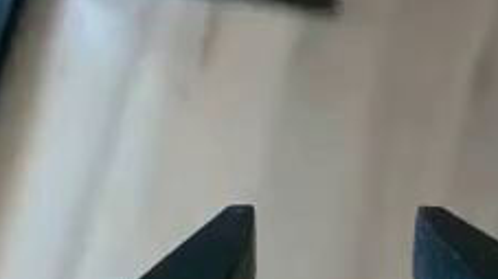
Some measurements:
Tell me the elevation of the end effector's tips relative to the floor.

7.8in.

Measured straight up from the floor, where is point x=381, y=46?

0.0in.

